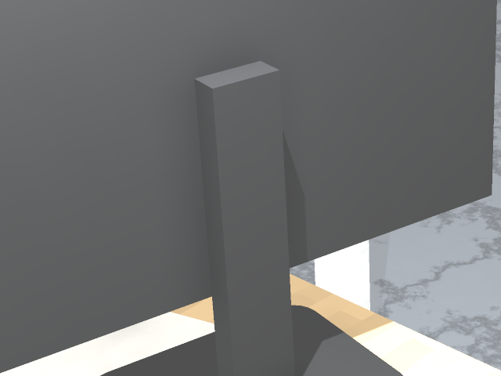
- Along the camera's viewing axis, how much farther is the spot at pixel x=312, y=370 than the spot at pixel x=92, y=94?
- It's 181 mm farther away.
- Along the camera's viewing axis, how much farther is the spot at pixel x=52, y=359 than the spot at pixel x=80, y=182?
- It's 218 mm farther away.
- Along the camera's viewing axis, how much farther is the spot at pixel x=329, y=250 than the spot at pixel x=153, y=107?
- It's 135 mm farther away.
